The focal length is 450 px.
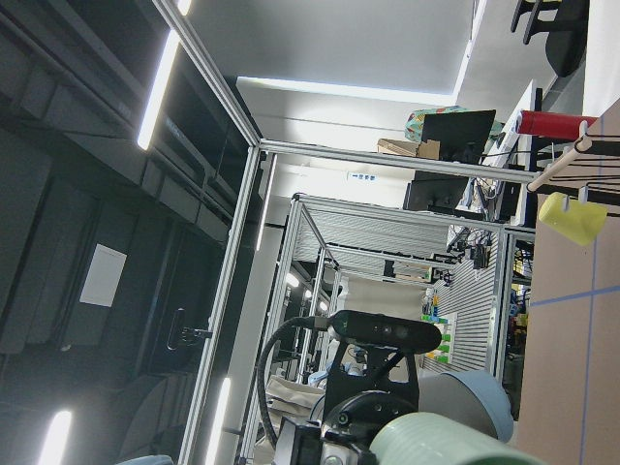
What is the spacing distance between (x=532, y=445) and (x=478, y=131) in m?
1.422

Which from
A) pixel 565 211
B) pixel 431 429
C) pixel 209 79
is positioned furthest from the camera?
pixel 209 79

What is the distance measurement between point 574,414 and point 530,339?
1.153 feet

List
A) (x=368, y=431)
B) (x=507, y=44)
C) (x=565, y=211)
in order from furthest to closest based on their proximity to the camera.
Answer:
(x=507, y=44) > (x=565, y=211) > (x=368, y=431)

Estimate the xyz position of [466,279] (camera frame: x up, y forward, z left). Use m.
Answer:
(-0.272, 2.496, -0.872)

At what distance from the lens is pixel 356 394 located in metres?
0.341

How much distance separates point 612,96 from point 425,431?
1296 millimetres

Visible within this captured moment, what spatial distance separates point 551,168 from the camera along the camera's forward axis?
0.727m

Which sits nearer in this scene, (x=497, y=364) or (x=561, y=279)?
(x=561, y=279)

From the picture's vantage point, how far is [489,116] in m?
2.031

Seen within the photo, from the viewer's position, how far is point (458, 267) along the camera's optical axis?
9.188 feet

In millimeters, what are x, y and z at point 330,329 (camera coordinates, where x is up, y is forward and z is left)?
(-80, 362, -17)

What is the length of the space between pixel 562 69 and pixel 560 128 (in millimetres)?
1792

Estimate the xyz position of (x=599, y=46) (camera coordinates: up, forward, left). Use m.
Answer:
(0.538, 1.292, -0.840)

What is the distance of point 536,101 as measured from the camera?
203.8 centimetres

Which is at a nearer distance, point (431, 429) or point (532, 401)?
point (431, 429)

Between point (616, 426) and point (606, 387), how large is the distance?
0.073 m

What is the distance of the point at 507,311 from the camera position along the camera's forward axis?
1829 mm

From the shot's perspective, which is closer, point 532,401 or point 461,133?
point 532,401

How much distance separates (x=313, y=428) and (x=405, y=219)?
1.988 metres

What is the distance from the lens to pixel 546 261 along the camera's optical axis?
120.9 centimetres

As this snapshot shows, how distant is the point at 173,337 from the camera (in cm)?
136.8

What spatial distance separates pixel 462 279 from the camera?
2.594 m
